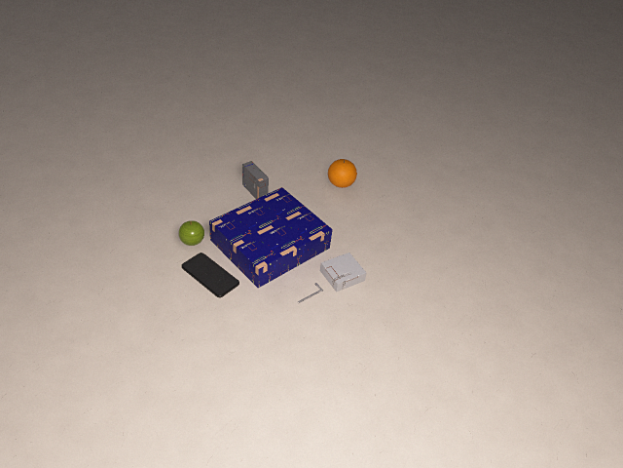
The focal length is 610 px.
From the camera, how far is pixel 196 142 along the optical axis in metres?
1.829

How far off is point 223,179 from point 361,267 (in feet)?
1.646

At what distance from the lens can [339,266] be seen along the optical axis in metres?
1.462

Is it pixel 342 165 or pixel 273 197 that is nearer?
pixel 273 197

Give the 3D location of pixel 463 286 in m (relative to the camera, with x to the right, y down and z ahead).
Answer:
(0.374, 0.128, 1.491)

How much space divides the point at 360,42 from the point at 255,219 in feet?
3.960

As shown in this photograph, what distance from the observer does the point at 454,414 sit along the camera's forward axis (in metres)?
1.229

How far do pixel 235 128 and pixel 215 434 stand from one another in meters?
1.033

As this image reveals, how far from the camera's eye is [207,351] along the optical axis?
129.0 centimetres

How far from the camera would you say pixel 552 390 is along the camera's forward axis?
1291 mm

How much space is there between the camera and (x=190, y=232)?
4.832 ft

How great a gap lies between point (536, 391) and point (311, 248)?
1.962 feet

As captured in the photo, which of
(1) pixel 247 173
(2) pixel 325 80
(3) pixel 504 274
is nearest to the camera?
(3) pixel 504 274

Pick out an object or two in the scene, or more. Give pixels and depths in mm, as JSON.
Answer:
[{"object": "phone", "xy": [210, 275], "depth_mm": 1436}, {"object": "box", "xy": [270, 236], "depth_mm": 1464}]

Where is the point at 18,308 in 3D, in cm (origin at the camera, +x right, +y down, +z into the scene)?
(-64.3, 16.3, 133.0)

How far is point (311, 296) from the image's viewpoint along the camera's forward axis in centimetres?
142.1

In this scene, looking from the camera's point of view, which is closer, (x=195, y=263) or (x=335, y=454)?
(x=335, y=454)

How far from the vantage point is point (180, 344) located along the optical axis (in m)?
1.297
